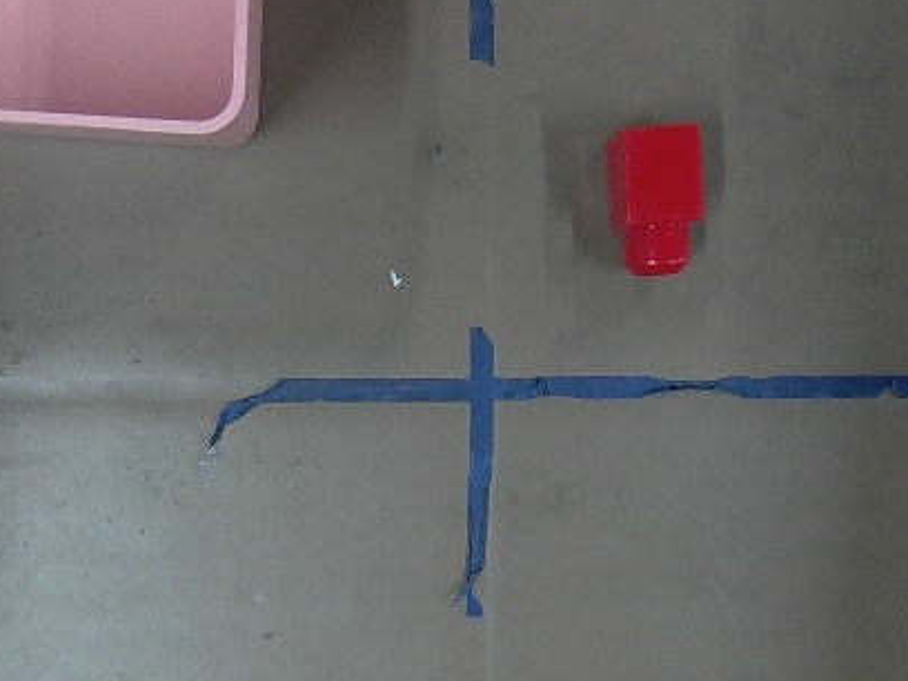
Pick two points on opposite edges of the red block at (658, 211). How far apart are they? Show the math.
Actual size ≈ 5.9 cm
Opposite edges: (654, 126), (661, 275)
Size in pixels = sqrt((661 - 654)^2 + (275 - 126)^2) = 149 px
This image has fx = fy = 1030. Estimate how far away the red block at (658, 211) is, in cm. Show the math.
Distance = focal length * actual size / size in pixels = 1030 * 5.9 / 149 = 40.8 cm
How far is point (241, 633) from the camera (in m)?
0.46
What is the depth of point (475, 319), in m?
0.44
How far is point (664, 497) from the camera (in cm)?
45.8
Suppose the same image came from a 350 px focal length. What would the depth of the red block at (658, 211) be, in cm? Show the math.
Distance = focal length * actual size / size in pixels = 350 * 5.9 / 149 = 13.9 cm
